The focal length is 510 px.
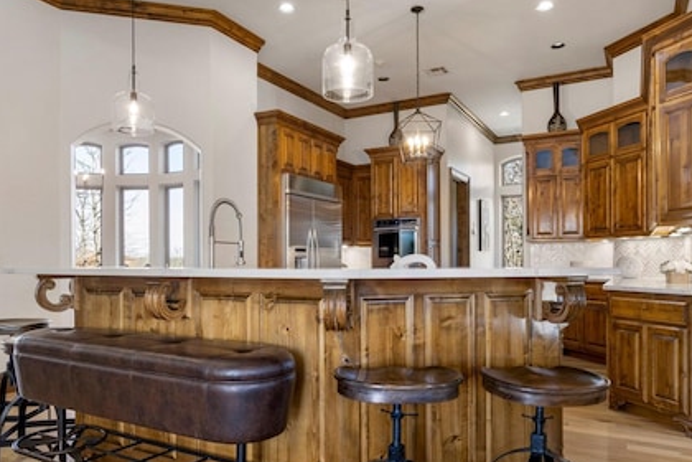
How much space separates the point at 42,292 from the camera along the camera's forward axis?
2819 mm

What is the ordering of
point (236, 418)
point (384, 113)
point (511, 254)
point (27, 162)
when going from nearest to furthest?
point (236, 418)
point (27, 162)
point (384, 113)
point (511, 254)

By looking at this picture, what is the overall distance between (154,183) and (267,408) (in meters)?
6.56

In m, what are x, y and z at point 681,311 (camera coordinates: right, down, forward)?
(2.19, 0.53, 3.27)

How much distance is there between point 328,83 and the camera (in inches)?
113

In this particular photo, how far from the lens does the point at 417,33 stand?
216 inches

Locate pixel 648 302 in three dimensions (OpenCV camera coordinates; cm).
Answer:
(214, 51, 354)

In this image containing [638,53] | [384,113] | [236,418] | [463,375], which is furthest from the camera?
[384,113]

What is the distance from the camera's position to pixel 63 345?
2257 mm

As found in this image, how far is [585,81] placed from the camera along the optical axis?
21.4ft

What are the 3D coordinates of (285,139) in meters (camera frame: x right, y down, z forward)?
(-0.66, -1.00, 5.68)

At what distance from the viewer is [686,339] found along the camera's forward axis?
3234 mm

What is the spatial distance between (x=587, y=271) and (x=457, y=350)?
634mm

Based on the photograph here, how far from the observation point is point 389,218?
7.06m

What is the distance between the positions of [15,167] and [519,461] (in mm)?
4524

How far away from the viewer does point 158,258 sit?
7.76m

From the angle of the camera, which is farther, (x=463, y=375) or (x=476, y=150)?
(x=476, y=150)

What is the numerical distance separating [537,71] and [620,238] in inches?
97.5

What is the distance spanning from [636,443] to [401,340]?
205cm

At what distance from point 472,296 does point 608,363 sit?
8.09 ft

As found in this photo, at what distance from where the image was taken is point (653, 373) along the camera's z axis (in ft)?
11.4

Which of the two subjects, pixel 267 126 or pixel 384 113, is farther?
pixel 384 113

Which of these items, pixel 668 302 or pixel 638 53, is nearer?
pixel 668 302
